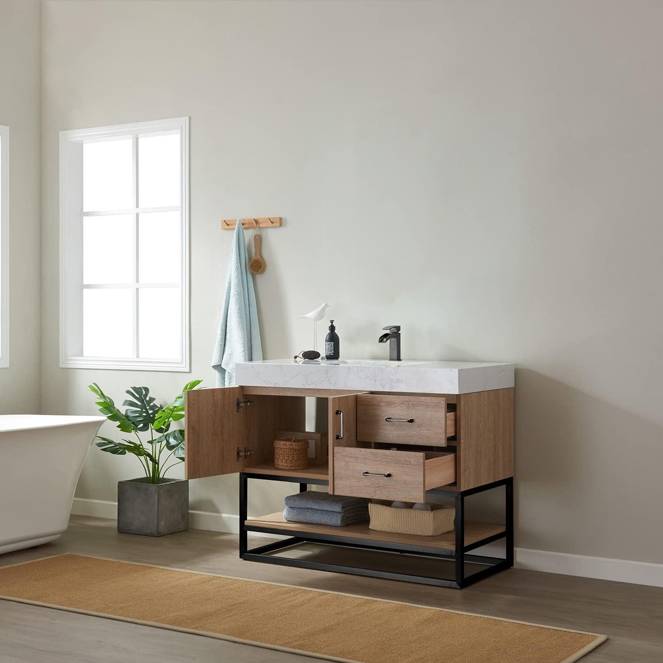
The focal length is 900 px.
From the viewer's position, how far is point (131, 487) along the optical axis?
4.51 metres

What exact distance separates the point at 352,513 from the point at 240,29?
246 centimetres

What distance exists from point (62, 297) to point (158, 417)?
115cm

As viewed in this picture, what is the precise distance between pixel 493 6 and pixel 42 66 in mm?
2711

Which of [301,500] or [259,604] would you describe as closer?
[259,604]

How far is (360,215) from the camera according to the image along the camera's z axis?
13.8 feet

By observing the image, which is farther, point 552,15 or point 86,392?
point 86,392

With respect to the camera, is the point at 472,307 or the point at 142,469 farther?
the point at 142,469

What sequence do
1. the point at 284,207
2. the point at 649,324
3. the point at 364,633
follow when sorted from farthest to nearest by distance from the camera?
1. the point at 284,207
2. the point at 649,324
3. the point at 364,633

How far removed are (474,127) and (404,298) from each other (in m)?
0.81

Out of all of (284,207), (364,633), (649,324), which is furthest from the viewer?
(284,207)

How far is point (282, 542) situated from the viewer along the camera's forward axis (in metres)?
4.14

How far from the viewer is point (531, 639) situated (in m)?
2.89

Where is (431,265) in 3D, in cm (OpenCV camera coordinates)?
(45, -30, 404)

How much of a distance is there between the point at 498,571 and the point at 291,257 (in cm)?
175

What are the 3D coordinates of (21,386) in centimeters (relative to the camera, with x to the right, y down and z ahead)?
(-176, 31, 512)

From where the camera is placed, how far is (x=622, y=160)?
363 centimetres

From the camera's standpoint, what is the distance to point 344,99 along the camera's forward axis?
14.0 feet

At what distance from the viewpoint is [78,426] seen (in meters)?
4.21

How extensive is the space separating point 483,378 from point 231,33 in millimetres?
2245

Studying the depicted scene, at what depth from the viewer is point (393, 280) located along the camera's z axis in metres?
4.14

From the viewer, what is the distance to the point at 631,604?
10.9 ft

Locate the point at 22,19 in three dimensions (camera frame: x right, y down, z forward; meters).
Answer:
(-1.75, -1.77, 5.11)
